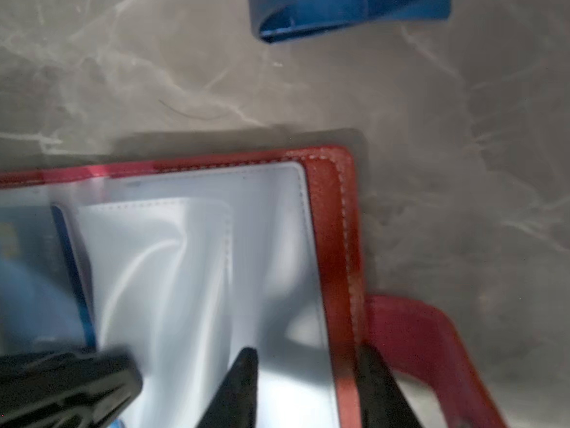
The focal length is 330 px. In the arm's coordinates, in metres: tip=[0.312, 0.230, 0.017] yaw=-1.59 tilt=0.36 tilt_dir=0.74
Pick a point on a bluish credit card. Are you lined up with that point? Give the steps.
Bluish credit card: at (29, 280)
Spot straight below the gripper: (299, 359)
Gap right in the image ≈ -0.102 m
Gap up in the image ≈ 0.010 m
Image right, in the arm's axes = (cos(yaw), sin(yaw)) = (cos(-1.59), sin(-1.59)) = (-0.019, -1.000)
Image up, in the arm's axes = (-sin(yaw), cos(yaw)) = (1.000, -0.019)
Move = gap right × image right + gap up × image up = -0.102 × (-0.019, -1.000) + 0.010 × (1.000, -0.019) = (0.012, 0.102) m
New position = tip + move = (0.312, 0.230) + (0.012, 0.102) = (0.324, 0.332) m
Distance to move = √(0.012² + 0.102²) = 0.103 m
Lined up (within 0.02 m)? 0.103 ≥ 0.02, so no
